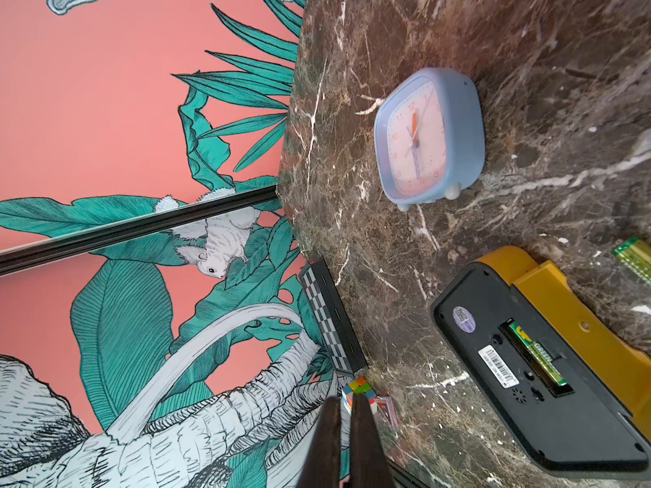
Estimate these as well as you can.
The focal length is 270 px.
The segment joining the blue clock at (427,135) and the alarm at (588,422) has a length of 8 inches.
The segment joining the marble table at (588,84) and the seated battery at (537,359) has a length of 7 inches.
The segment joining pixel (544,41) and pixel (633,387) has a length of 8 inches.
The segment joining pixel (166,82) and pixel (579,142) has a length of 21 inches.
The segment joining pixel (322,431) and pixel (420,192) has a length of 8 inches.
